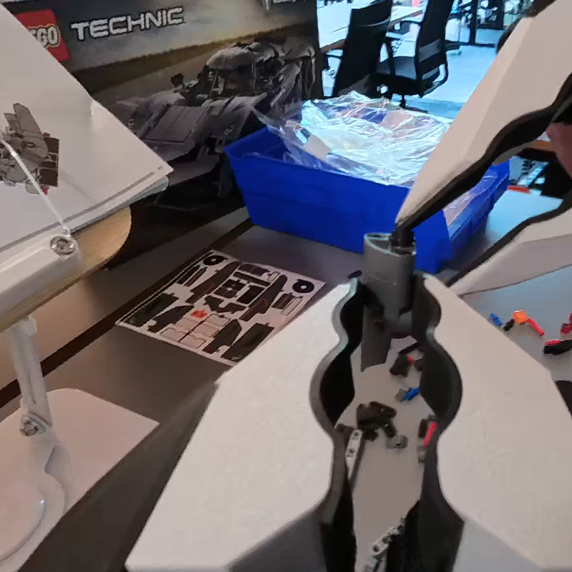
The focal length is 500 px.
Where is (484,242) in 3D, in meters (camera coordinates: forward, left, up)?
(0.585, -0.247, 0.054)

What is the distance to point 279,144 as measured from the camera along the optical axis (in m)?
0.69

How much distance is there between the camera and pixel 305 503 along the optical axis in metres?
0.07

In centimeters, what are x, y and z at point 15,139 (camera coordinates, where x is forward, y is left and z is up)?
(34.5, 15.3, 8.4)

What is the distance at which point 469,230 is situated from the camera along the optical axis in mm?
543

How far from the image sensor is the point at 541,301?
1.574ft

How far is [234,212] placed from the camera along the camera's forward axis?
73.2cm

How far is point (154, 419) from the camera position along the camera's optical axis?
16.92 inches

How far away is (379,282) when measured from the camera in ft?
0.44

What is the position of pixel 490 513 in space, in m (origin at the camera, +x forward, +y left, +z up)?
(0.062, -0.028, -0.031)

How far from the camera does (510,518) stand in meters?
0.06

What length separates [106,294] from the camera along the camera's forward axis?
1.954 ft
